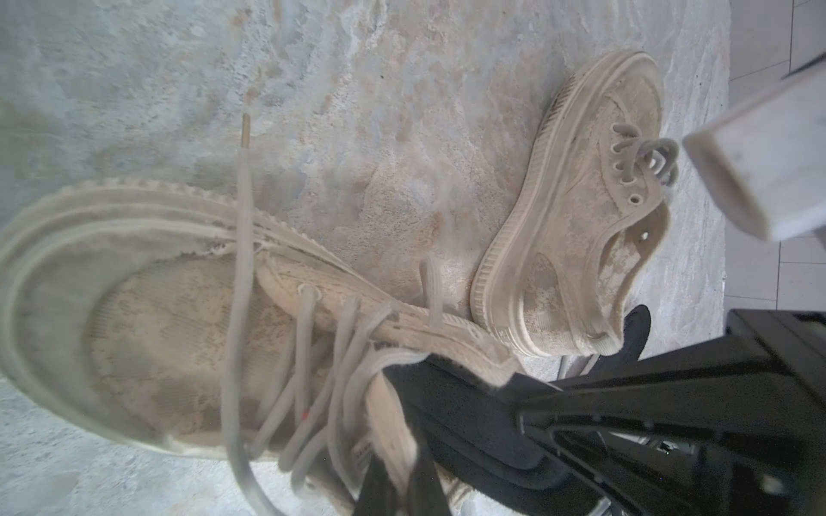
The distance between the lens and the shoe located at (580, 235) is 0.201 m.
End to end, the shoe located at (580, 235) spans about 0.224 m.
